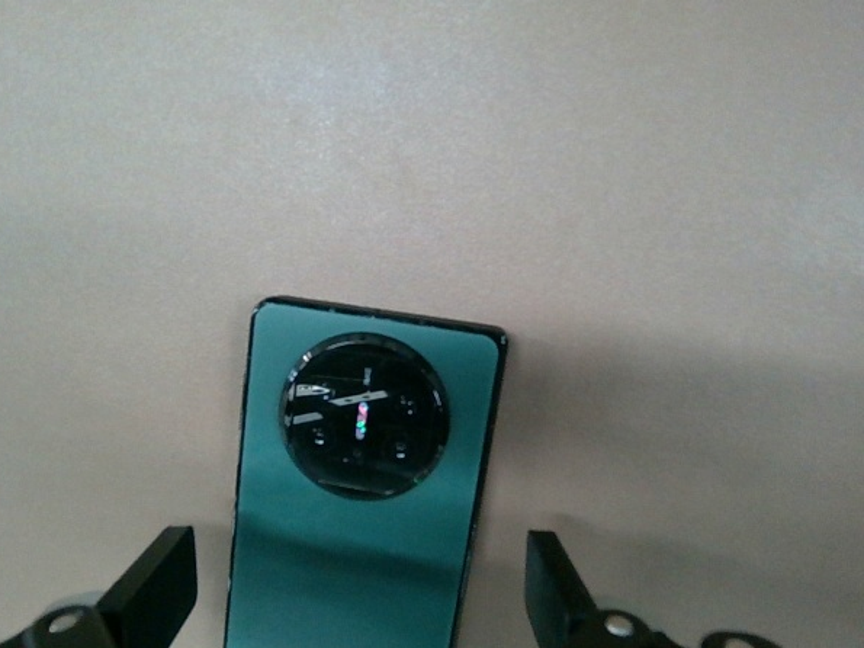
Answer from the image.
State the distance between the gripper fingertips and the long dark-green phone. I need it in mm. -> 15 mm
